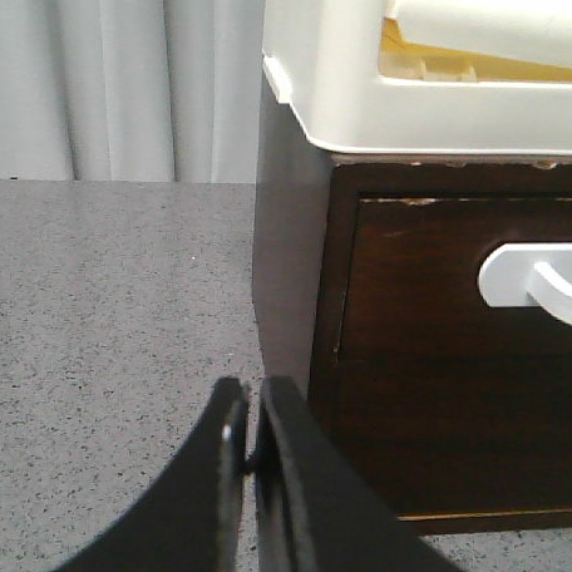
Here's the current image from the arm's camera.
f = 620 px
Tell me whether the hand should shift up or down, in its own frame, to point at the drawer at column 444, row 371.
down
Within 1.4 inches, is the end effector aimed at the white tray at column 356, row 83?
no
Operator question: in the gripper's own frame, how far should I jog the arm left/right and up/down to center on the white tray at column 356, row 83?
right: 1.5 inches and up: 1.9 inches
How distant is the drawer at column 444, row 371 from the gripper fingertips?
approx. 7.5 inches
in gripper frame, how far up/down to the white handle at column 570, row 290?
down: 1.2 inches
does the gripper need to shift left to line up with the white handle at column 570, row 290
no
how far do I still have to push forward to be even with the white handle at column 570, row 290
approx. 4.8 inches
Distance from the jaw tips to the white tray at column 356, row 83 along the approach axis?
approx. 5.4 inches
